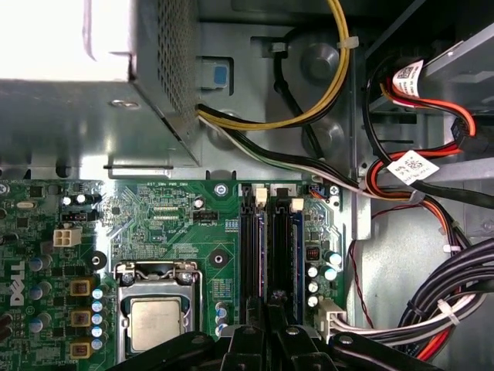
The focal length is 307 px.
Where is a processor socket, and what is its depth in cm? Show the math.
Location: (155, 320)
Edge pixels: (128, 325), (181, 322)
Apparent size = sqrt((181 - 128)^2 + (325 - 322)^2) = 53 px
Physical size: about 3.1 cm
Distance = focal length * physical size / apparent size = 307 * 3.1 / 53 = 18.0 cm
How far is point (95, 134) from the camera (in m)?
0.098
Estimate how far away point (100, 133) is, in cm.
9.5
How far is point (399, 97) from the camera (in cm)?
15.0
